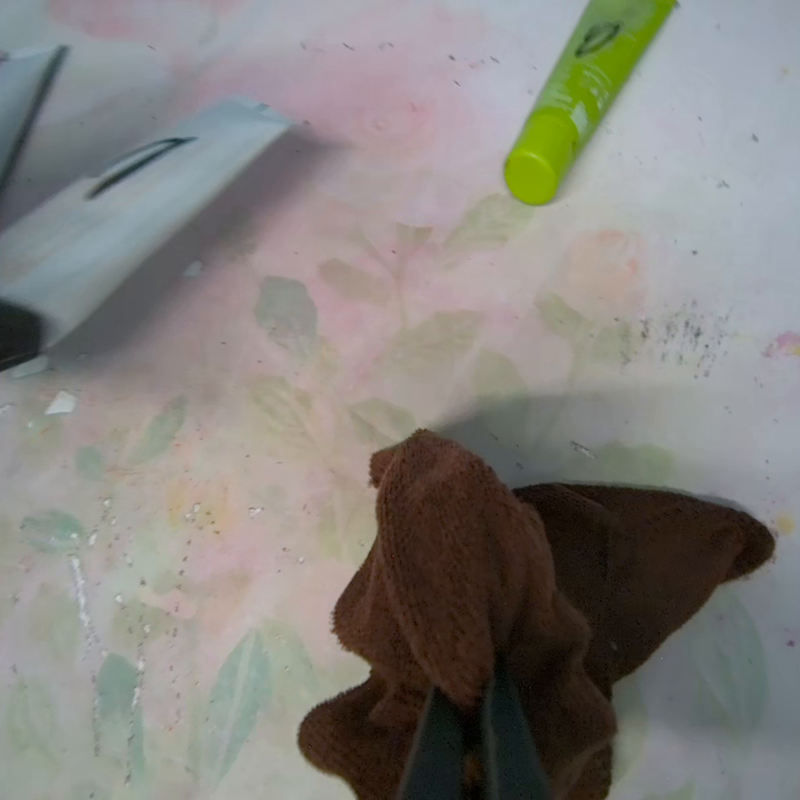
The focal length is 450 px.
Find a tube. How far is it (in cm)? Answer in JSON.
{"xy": [617, 29], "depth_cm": 23.5}
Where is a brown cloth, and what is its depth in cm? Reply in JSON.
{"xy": [483, 595], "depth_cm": 8.0}
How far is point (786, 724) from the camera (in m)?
0.158
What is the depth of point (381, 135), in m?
0.261
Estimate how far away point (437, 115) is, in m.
0.259
